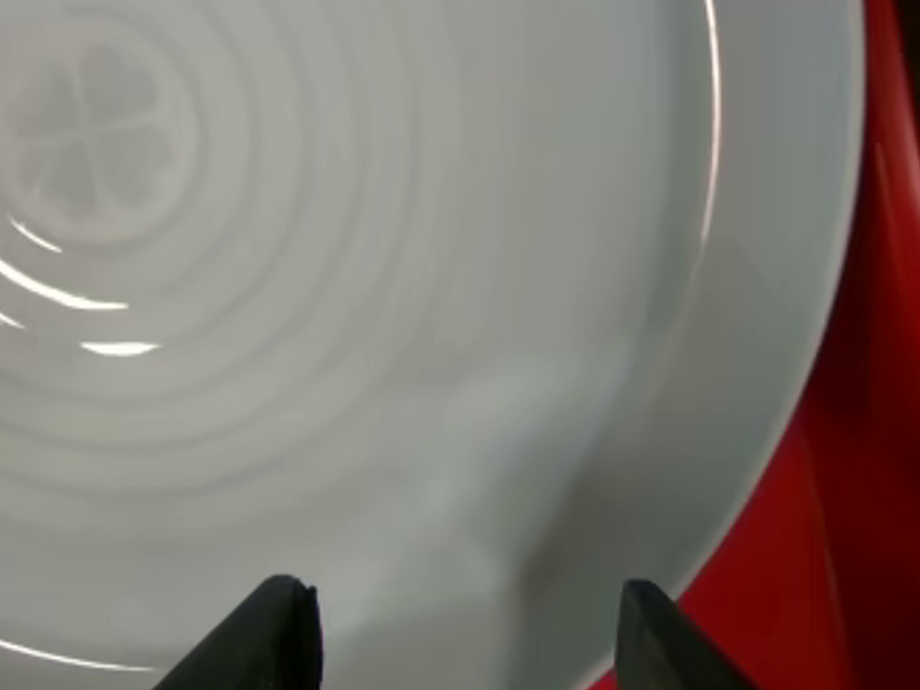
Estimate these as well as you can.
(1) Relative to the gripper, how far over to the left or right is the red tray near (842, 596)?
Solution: 5.2 cm right
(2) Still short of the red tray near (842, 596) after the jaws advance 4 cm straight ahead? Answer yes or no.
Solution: No
